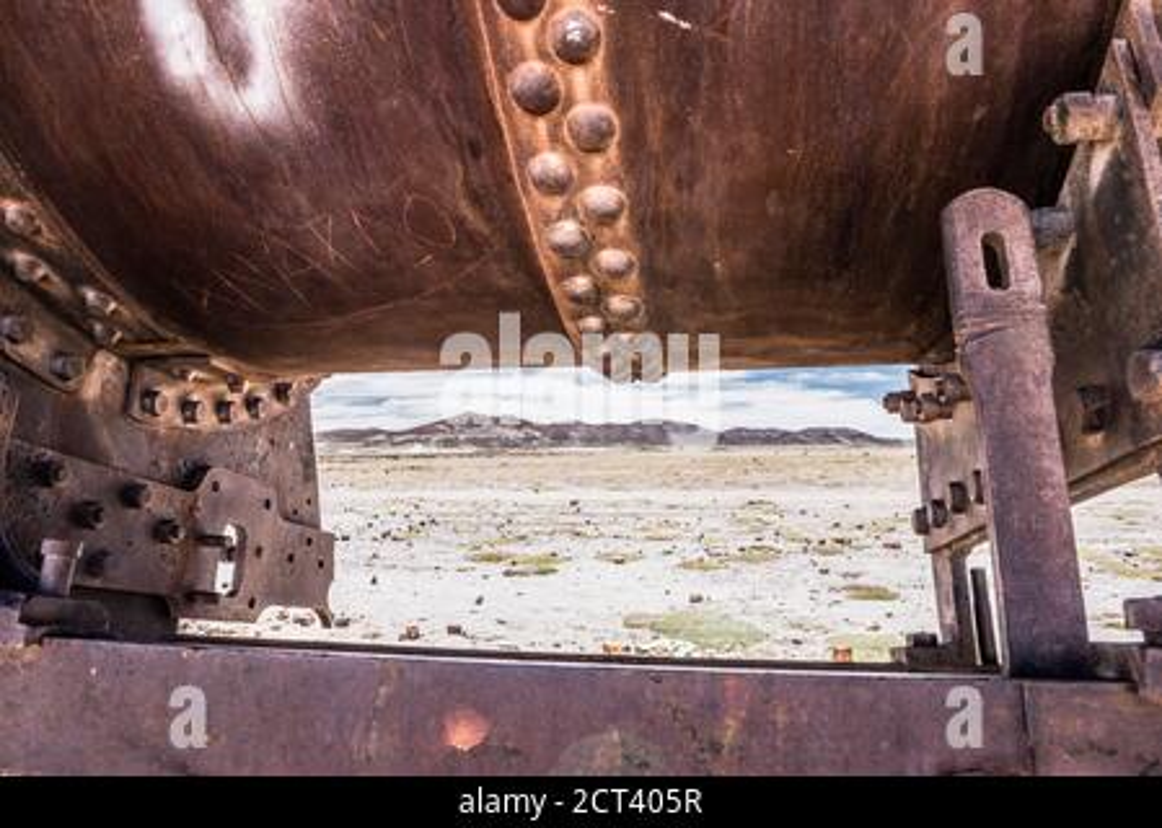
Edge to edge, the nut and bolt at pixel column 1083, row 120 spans 5cm.
